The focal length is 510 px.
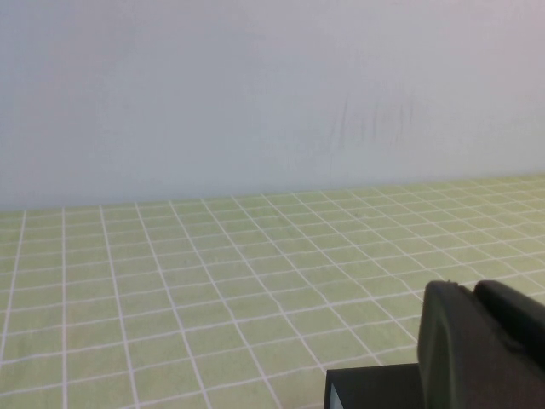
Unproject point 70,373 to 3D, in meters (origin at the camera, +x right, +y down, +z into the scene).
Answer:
(-0.156, 0.128, 0.408)

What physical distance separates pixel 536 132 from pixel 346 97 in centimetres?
37.9

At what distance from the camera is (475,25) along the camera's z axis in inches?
31.60

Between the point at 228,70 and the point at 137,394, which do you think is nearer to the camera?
the point at 137,394

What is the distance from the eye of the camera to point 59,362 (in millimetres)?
421

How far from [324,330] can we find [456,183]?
515mm

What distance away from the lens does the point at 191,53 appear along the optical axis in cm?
69.7

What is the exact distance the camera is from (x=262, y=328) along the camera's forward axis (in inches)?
18.35

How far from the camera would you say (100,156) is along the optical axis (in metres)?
0.720

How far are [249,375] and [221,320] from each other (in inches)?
3.16

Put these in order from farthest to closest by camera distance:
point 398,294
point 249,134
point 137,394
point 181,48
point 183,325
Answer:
point 249,134 → point 181,48 → point 398,294 → point 183,325 → point 137,394

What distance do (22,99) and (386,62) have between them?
514 mm

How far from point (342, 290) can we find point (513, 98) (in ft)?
1.827

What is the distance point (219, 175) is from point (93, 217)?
190mm

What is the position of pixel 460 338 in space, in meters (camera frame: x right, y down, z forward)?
(0.032, 0.021, 0.086)

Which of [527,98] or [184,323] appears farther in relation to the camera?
[527,98]

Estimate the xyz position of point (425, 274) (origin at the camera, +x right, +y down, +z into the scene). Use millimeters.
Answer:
(171, 69, 564)

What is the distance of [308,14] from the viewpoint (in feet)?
2.368

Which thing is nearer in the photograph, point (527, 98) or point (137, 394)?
point (137, 394)

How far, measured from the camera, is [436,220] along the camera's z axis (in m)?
0.714

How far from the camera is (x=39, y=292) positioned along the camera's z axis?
0.522 meters

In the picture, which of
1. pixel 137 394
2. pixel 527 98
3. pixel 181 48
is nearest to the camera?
pixel 137 394

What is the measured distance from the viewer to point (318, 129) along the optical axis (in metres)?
0.795
